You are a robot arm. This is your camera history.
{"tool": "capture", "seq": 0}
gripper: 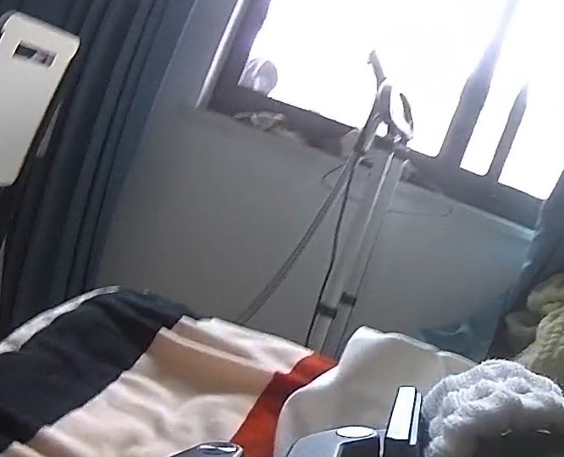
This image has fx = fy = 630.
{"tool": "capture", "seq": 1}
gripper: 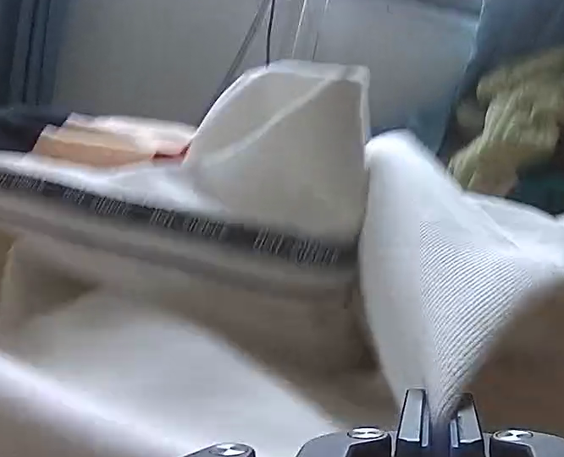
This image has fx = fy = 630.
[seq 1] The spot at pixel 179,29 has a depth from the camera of 1.77 metres.
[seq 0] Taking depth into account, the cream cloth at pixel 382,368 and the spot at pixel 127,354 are 0.25 metres apart.
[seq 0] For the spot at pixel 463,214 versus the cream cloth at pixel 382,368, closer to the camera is the cream cloth at pixel 382,368.
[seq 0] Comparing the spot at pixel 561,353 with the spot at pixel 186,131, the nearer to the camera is the spot at pixel 561,353.
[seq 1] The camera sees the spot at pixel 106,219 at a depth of 0.33 metres.
